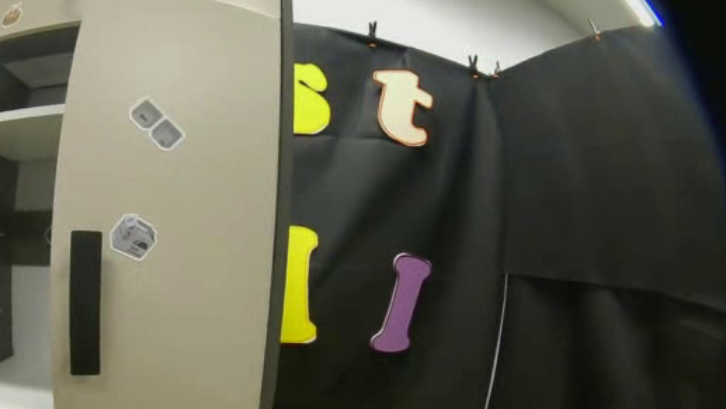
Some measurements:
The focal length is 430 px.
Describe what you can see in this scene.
A beige cabinet door with a dark handle stands on the left, with some shelves visible beside it. Behind it, black fabric is held up by clips and decorated with large colourful letters in yellow, cream and purple. A bright light shows in the top right corner.
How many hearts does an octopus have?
An octopus has three hearts.
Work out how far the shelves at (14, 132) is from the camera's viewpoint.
0.471 meters
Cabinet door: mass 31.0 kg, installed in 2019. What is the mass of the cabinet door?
The cabinet door has a mass of 31.0 kg.
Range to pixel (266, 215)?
0.475 meters
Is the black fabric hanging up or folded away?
Hanging up
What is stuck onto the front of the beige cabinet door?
It has small stickers with white borders showing grey pictures.
